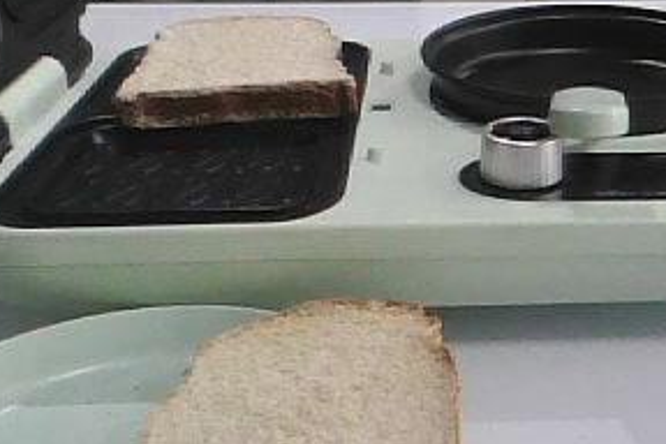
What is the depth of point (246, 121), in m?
0.53
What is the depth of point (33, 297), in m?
0.43
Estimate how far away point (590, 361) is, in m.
0.45
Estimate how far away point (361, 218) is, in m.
0.43
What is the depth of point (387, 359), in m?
0.38
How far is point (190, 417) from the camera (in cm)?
37.2
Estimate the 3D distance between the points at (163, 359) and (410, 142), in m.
0.15
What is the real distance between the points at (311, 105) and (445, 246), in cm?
13.6
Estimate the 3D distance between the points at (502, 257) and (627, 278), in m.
0.05
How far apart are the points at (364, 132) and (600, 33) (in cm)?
18.2
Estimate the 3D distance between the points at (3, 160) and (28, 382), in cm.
11.4
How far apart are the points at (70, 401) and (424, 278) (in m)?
0.14
